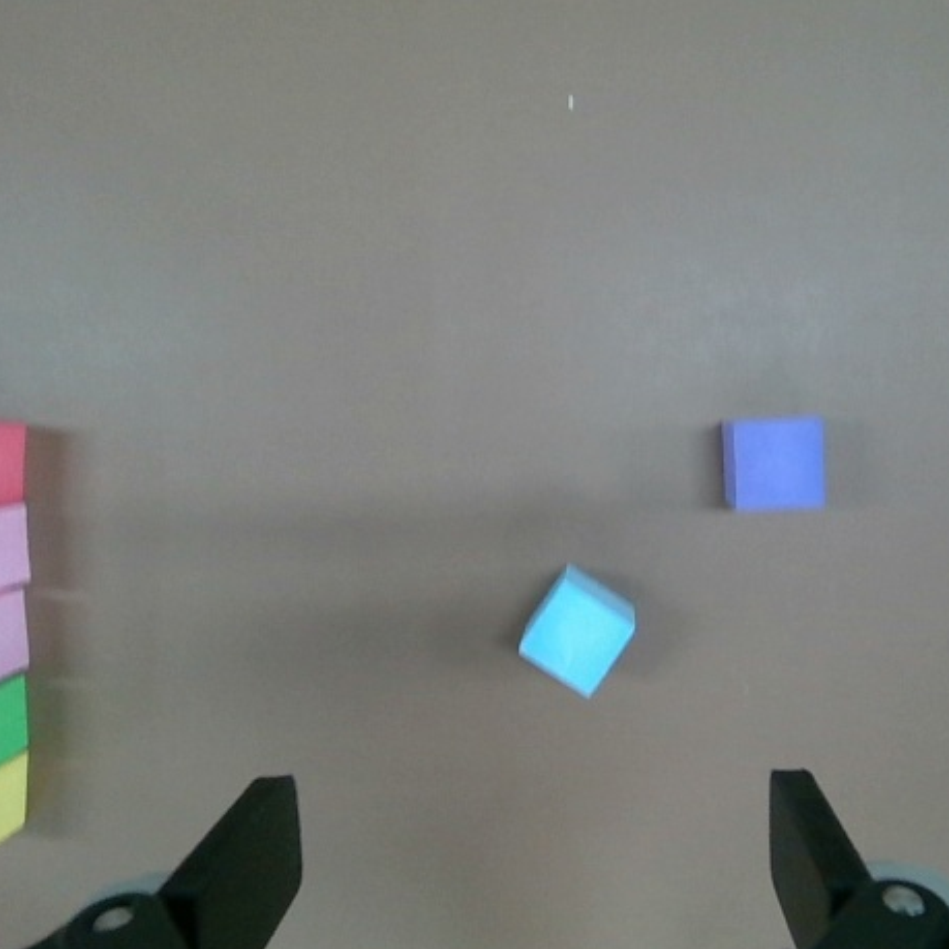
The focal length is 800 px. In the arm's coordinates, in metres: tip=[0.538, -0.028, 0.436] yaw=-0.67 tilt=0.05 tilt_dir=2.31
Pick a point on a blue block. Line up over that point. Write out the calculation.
Blue block: pixel (774, 455)
Where the gripper would land: (597, 511)
Error right in the picture ≈ 0.119 m
Error up in the picture ≈ 0.045 m
Picture right, in the arm's axes = (cos(yaw), sin(yaw)) = (cos(-0.67), sin(-0.67)) = (0.784, -0.621)
Picture up, in the arm's axes = (-sin(yaw), cos(yaw)) = (0.621, 0.784)
Move = error right * picture right + error up * picture up = 0.119 * (0.784, -0.621) + 0.045 * (0.621, 0.784) = (0.121, -0.039) m
Target = tip + move = (0.538, -0.028) + (0.121, -0.039) = (0.659, -0.067) m
Distance to move = sqrt(0.121^2 + (-0.039)^2) = 0.127 m
Lined up already (within 0.02 m)? 0.127 >= 0.02, so no
